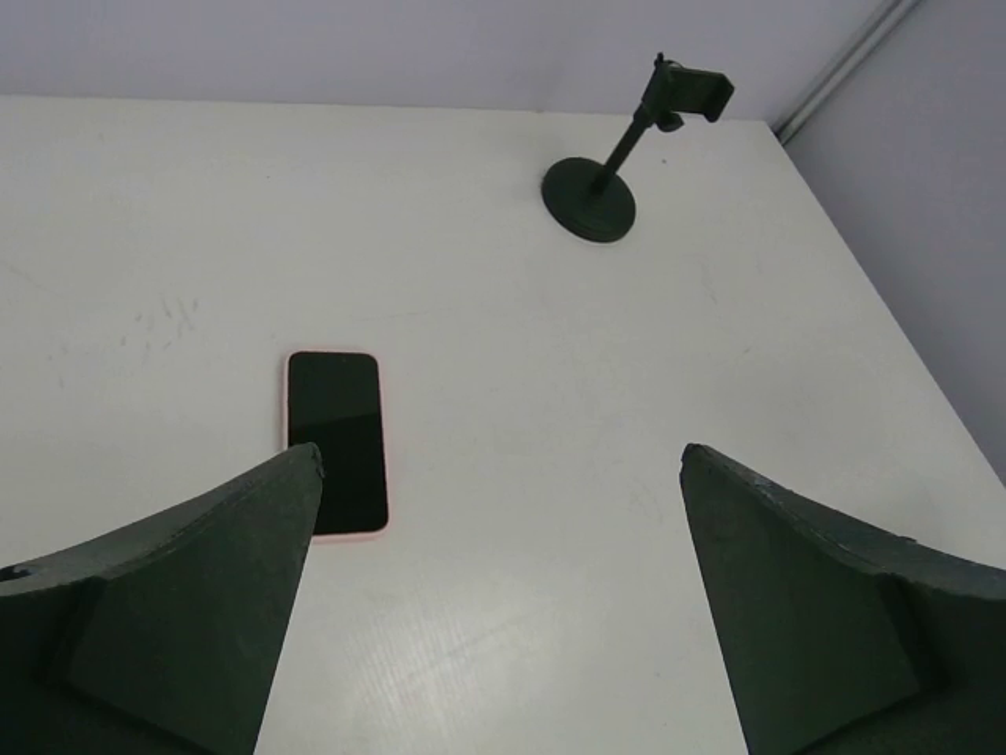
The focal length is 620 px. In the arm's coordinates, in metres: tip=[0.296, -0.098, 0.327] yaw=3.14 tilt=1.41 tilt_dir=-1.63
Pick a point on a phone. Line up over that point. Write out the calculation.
Phone: pixel (334, 389)
Going straight down, the gripper lands at: (334, 633)
Offset right in the picture ≈ -0.024 m
Offset up in the picture ≈ 0.174 m
Picture right, in the arm's axes = (cos(yaw), sin(yaw)) = (cos(3.14), sin(3.14)) = (-1.000, 0.002)
Picture up, in the arm's axes = (-sin(yaw), cos(yaw)) = (-0.002, -1.000)
Move = offset right × picture right + offset up × picture up = -0.024 × (-1.000, 0.002) + 0.174 × (-0.002, -1.000) = (0.024, -0.174) m
New position = tip + move = (0.296, -0.098) + (0.024, -0.174) = (0.320, -0.272) m
Length of the move = √(0.024² + (-0.174)²) = 0.176 m
Lined up already (within 0.02 m)? 0.176 ≥ 0.02, so no
